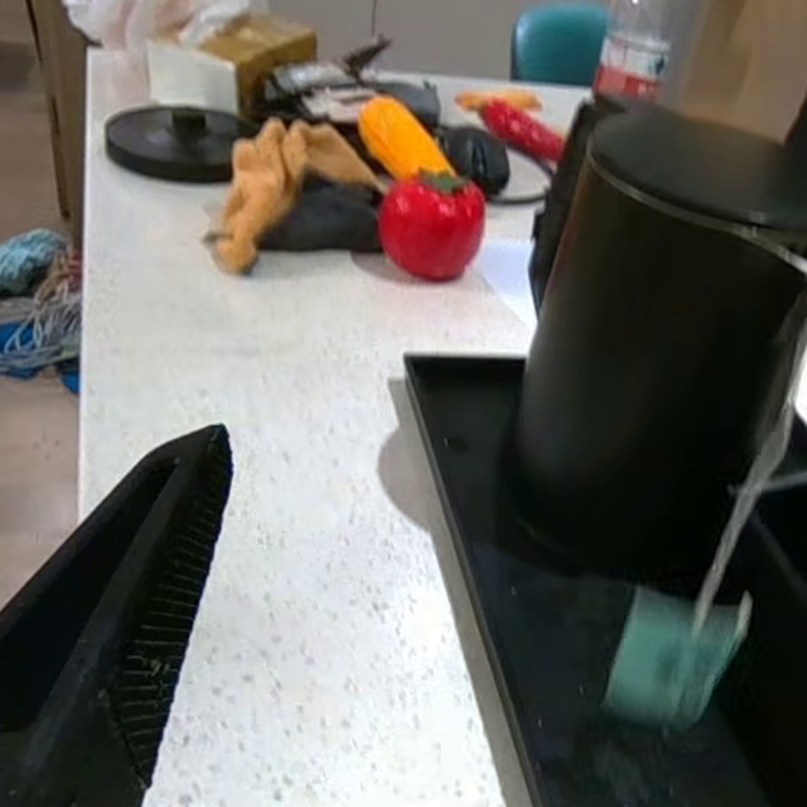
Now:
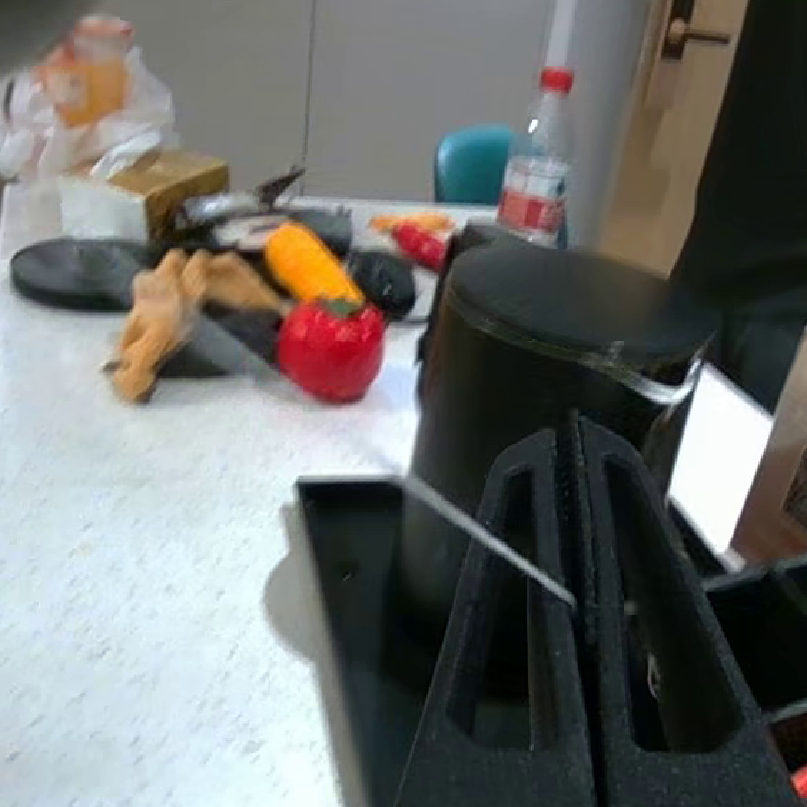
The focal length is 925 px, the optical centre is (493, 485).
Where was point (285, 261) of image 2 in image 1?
[380, 134]
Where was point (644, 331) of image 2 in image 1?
[790, 205]
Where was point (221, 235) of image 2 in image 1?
[310, 106]
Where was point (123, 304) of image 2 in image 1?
[222, 174]
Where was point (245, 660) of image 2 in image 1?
[364, 527]
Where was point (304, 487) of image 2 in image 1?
[413, 362]
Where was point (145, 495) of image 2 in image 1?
[254, 366]
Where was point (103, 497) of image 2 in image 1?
[214, 366]
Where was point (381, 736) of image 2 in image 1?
[501, 603]
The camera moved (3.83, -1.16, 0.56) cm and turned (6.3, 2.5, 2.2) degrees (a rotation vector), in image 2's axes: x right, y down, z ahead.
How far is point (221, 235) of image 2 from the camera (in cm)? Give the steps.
Same point in image 1: (310, 106)
Lens distortion: small
Corrected for the turn = (310, 106) rotated by (-6.3, -2.5, -2.2) degrees = (263, 225)
Parallax in x = 263 − 221 = 42 px
Pixels from centre = 263 − 493 = -230 px
Depth = (focal length × move right − pixels from centre × move ahead) / parallax = (925 × 3.83 − (-230) × 0.56) / 42 = (3542.75 − (-128.8)) / 42 = 3671.55 / 42 = 87.4 cm
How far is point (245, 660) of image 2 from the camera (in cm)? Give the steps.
Same point in image 1: (364, 527)
Lens distortion: small
Corrected for the turn = (364, 527) rotated by (-6.3, -2.5, -2.2) degrees = (325, 636)
Parallax in x = 325 − 245 = 80 px
Pixels from centre = 325 − 493 = -168 px
Depth = (focal length × move right − pixels from centre × move ahead) / parallax = (925 × 3.83 − (-168) × 0.56) / 80 = (3542.75 − (-94.08)) / 80 = 3636.83 / 80 = 45.5 cm
